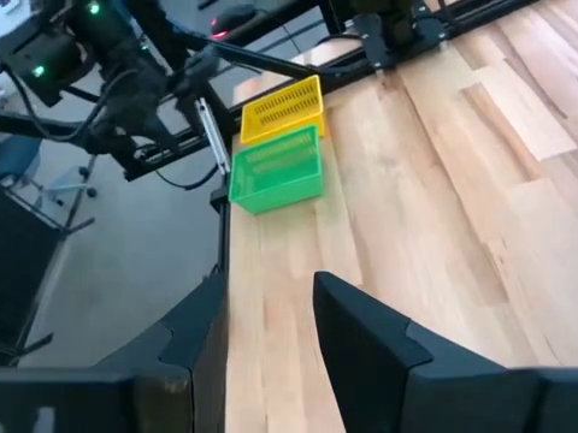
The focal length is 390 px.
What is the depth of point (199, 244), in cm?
197.1
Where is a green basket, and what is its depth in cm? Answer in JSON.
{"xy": [278, 167], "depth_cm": 68.4}
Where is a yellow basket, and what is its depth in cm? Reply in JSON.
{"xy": [288, 110], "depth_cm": 73.5}
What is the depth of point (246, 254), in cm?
60.9
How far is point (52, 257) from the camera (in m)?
2.582
